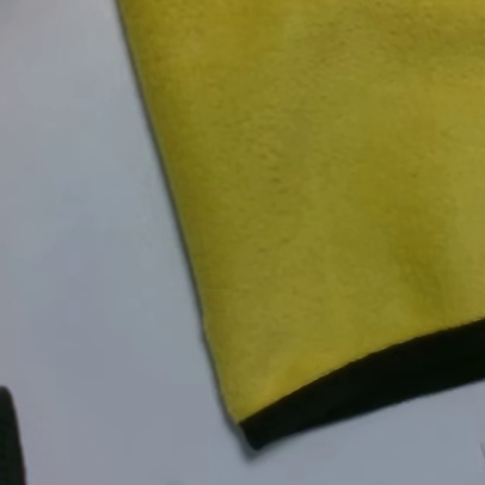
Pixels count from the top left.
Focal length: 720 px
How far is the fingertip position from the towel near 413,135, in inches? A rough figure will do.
around 5 in
